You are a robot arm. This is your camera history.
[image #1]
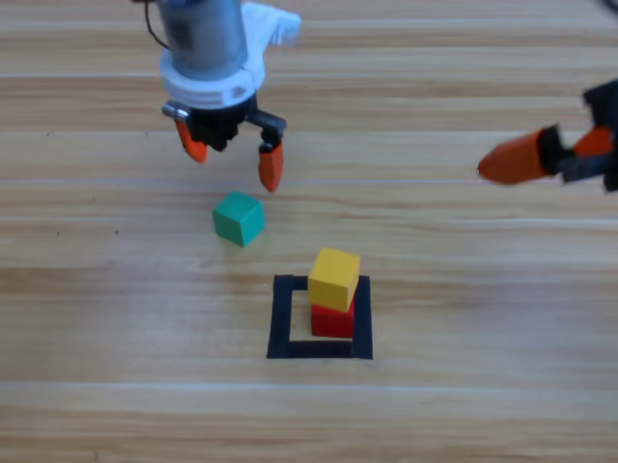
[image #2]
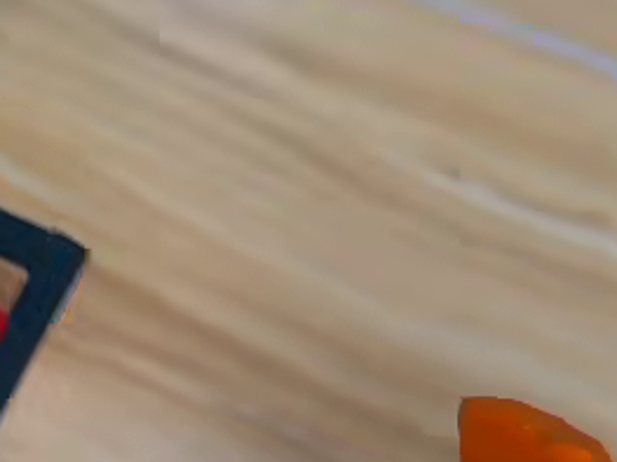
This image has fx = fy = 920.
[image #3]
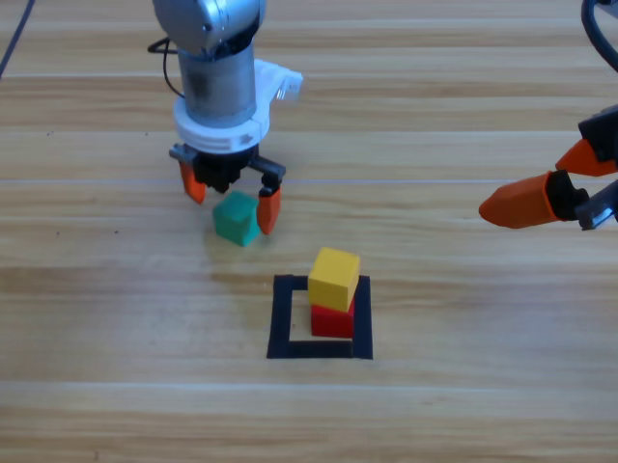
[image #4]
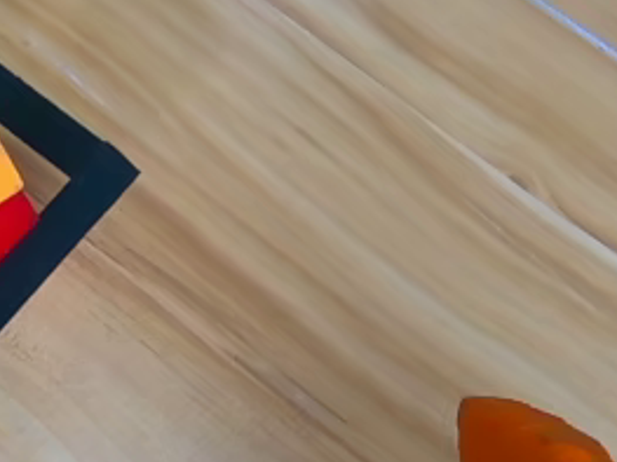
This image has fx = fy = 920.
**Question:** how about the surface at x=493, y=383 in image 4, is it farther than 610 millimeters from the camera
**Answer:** no

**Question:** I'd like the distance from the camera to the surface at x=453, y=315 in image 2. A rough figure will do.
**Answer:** The camera is 364 millimeters from the surface at x=453, y=315 in image 2.

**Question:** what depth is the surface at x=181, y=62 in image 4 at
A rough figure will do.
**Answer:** I'd estimate 381 millimeters.

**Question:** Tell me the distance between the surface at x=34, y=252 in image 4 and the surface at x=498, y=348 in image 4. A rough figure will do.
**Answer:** I'd say 180 millimeters.

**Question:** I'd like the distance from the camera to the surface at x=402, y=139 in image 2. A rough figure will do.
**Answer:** Estimated at 387 millimeters.

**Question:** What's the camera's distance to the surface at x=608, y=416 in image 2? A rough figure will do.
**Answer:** 351 millimeters.

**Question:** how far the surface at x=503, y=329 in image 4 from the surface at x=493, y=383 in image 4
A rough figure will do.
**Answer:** 21 millimeters or so.

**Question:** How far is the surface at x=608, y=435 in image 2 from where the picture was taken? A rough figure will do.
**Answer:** It's 349 millimeters away.

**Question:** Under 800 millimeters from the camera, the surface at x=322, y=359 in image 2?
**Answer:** yes

